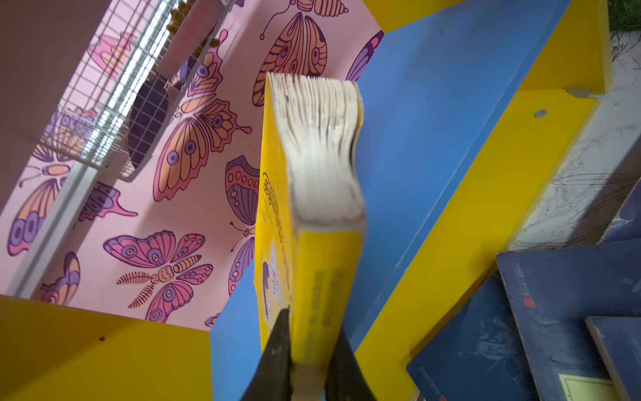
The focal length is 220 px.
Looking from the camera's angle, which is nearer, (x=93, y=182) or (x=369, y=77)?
(x=369, y=77)

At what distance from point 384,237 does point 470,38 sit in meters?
0.181

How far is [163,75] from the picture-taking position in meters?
0.259

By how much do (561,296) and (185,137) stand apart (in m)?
0.523

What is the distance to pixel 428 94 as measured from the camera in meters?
0.208

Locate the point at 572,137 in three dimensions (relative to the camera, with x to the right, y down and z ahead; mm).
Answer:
(265, -55, 226)

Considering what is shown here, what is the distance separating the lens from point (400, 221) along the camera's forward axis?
17.4cm

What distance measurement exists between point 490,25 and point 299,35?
35.9 cm

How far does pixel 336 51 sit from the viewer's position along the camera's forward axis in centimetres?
49.1

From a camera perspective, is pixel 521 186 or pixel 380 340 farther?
pixel 380 340

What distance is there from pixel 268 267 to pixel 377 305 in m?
0.087

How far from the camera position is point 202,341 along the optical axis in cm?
32.3

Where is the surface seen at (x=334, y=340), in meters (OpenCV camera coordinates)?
(0.007, 0.038, 0.063)

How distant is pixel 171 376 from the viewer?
260 mm

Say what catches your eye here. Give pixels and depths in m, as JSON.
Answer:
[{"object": "yellow cartoon-cover book", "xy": [314, 156], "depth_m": 0.058}]

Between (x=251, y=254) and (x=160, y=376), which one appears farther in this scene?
(x=251, y=254)

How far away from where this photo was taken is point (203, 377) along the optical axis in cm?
27.9

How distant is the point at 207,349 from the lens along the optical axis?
1.037ft
